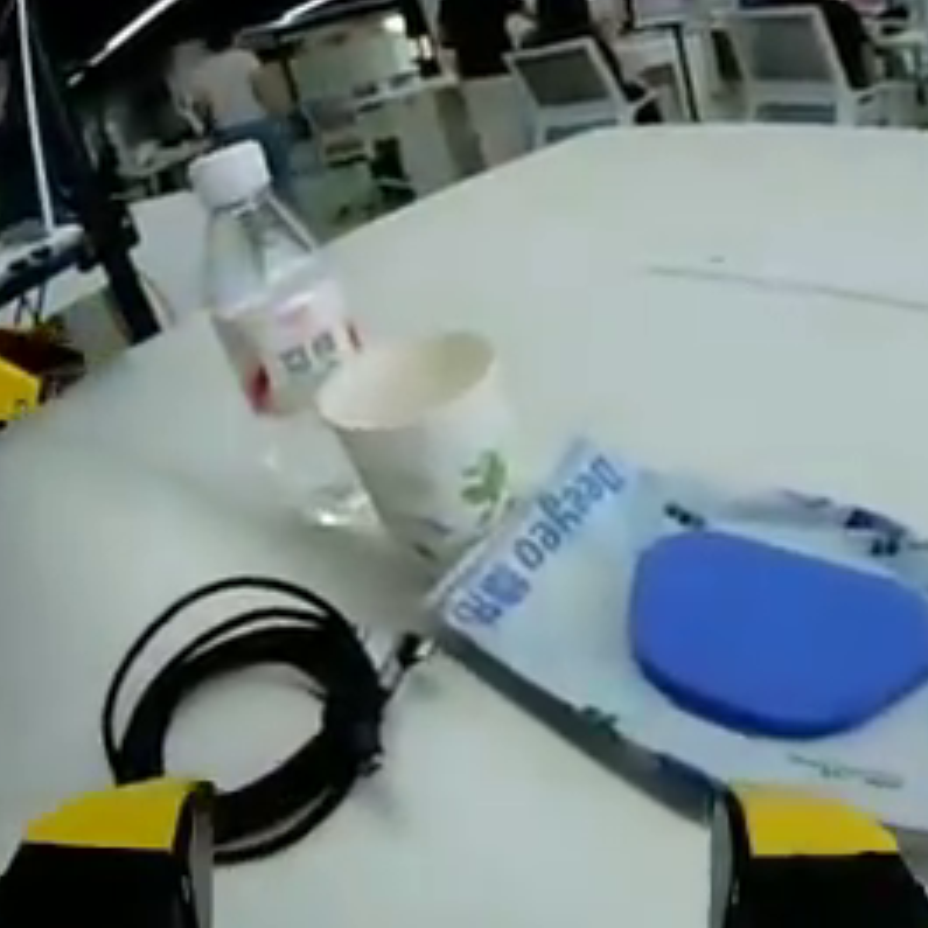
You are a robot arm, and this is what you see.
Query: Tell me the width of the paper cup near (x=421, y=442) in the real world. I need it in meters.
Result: 0.06
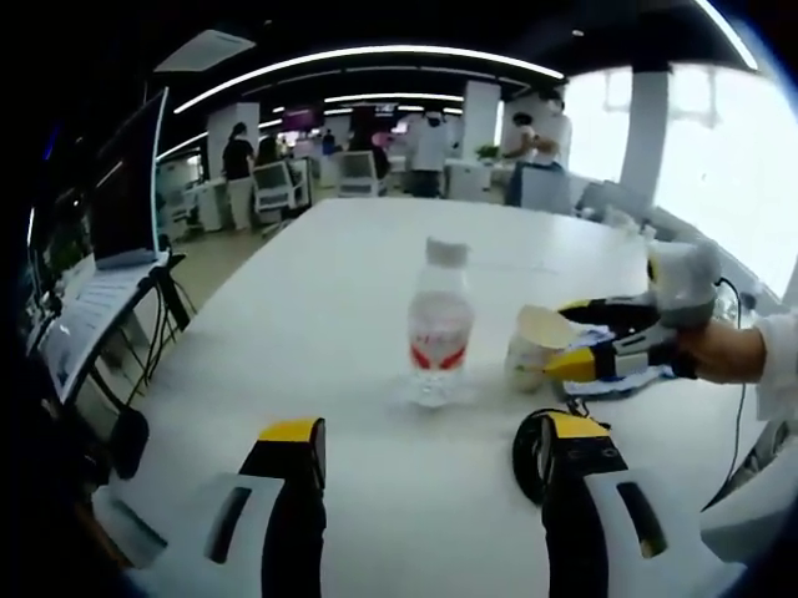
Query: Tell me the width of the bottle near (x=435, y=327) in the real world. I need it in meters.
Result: 0.05
